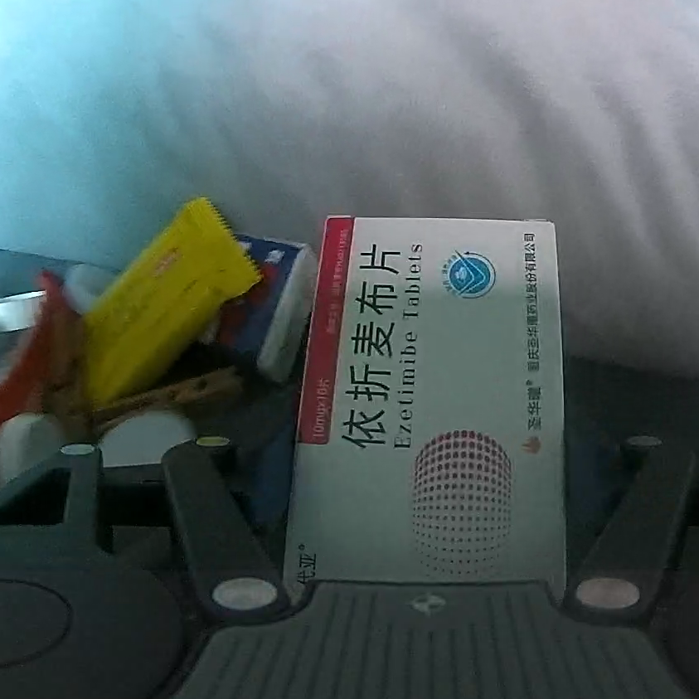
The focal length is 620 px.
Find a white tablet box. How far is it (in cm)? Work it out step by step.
Position in the image: (432, 410)
Edges: (301, 394), (563, 410)
Span in the image = √((563 - 301)² + (410 - 394)²) = 262 px
Physical span ≈ 4.7 cm
Depth = focal length × physical span / span in the image = 620 × 4.7 / 262 = 11.1 cm
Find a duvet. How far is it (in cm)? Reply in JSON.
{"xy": [507, 87], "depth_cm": 20.7}
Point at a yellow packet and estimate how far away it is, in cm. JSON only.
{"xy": [167, 303], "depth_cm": 21.7}
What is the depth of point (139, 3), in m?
0.23
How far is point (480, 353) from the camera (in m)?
0.11
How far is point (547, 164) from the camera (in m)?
0.21
